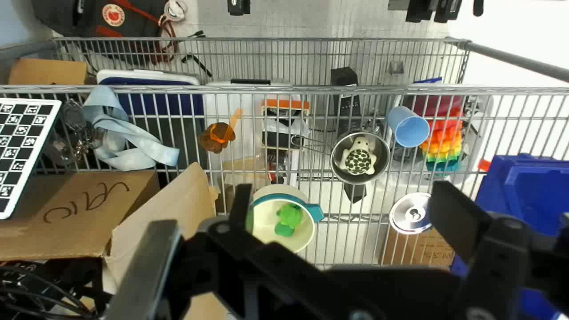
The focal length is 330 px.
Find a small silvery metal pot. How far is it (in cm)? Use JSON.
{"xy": [384, 155], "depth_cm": 56.3}
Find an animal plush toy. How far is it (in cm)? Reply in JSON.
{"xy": [359, 159], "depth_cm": 57.0}
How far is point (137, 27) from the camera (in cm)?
108.8
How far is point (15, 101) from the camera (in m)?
0.521
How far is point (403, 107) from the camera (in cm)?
53.0
